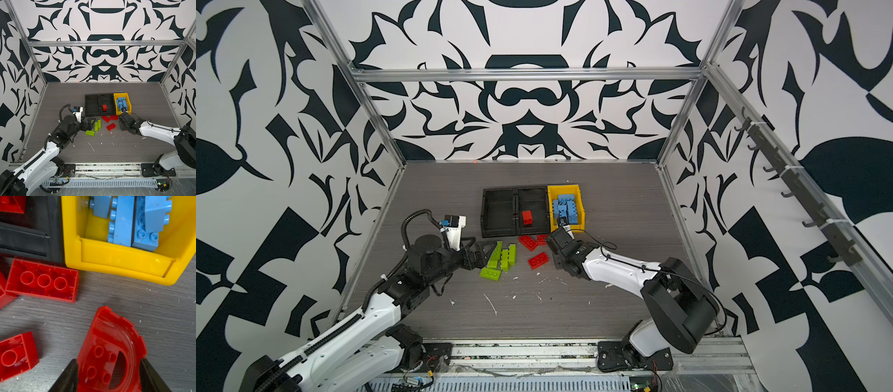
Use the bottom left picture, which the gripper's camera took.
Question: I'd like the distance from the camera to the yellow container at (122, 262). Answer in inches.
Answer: 4.6 inches

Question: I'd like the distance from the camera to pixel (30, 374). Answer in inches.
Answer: 5.3 inches

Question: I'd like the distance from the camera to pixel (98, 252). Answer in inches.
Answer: 4.5 inches

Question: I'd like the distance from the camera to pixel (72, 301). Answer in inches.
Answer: 4.9 inches

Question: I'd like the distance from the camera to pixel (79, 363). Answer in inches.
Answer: 4.0 inches

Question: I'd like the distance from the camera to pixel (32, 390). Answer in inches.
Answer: 5.2 inches

